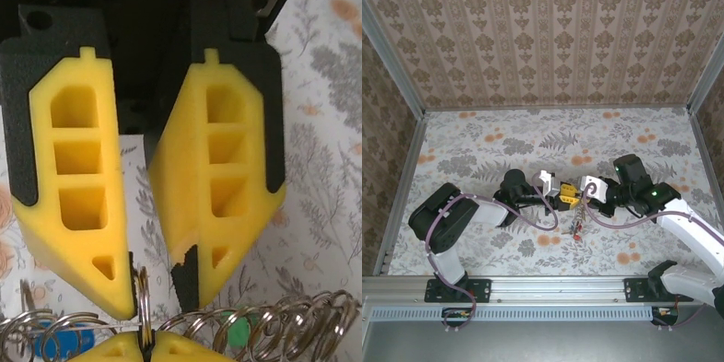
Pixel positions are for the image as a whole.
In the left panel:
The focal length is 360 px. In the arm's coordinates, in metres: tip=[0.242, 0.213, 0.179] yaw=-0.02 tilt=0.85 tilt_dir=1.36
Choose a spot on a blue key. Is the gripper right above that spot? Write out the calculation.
Blue key: at (67, 344)
Spot straight below the gripper: (91, 359)
Error right in the image ≈ -0.017 m
Error up in the image ≈ 0.009 m
Image right, in the arm's axes = (cos(yaw), sin(yaw)) = (cos(-0.02), sin(-0.02)) = (1.000, -0.020)
Image up, in the arm's axes = (-sin(yaw), cos(yaw)) = (0.020, 1.000)
Move = error right * image right + error up * image up = -0.017 * (1.000, -0.020) + 0.009 * (0.020, 1.000) = (-0.017, 0.009) m
New position = tip + move = (0.242, 0.213) + (-0.017, 0.009) = (0.225, 0.222) m
Distance to move = sqrt((-0.017)^2 + 0.009^2) = 0.019 m
Lined up (within 0.02 m)? 0.019 < 0.02, so yes
